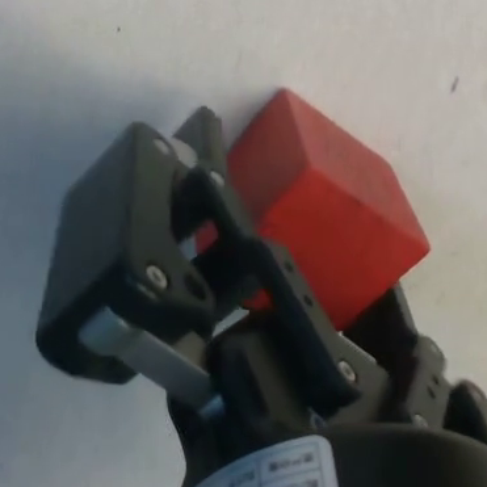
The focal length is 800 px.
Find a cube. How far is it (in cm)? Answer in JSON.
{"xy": [324, 210], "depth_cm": 22.2}
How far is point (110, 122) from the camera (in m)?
0.258
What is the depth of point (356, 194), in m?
0.221
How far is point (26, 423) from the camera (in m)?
0.348
